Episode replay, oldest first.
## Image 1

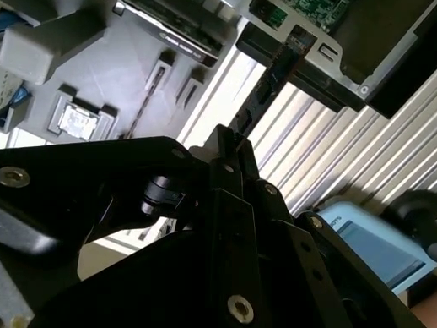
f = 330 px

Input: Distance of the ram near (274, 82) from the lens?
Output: 0.139m
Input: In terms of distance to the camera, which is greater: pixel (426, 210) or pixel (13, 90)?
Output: pixel (426, 210)
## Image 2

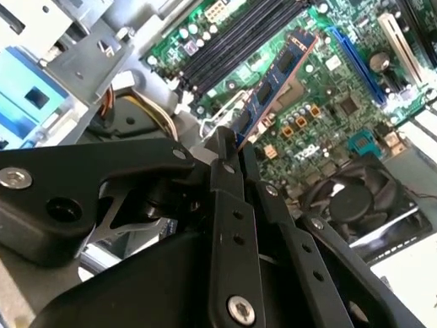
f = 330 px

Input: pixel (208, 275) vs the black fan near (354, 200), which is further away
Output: the black fan near (354, 200)
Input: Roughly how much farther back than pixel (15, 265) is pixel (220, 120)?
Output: 0.286m
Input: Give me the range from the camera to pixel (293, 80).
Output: 0.346m
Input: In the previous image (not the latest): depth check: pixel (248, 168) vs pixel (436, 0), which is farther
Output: pixel (436, 0)
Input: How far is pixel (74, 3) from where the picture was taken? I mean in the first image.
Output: 0.313m
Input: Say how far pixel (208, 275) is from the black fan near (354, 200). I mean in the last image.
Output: 0.279m
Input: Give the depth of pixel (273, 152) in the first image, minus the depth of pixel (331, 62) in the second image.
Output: 0.071m
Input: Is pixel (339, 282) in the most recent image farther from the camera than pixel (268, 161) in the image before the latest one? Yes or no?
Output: no
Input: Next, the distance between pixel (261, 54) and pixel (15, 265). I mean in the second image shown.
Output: 0.309m
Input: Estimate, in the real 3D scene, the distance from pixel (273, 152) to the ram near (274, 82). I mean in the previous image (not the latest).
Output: 0.277m
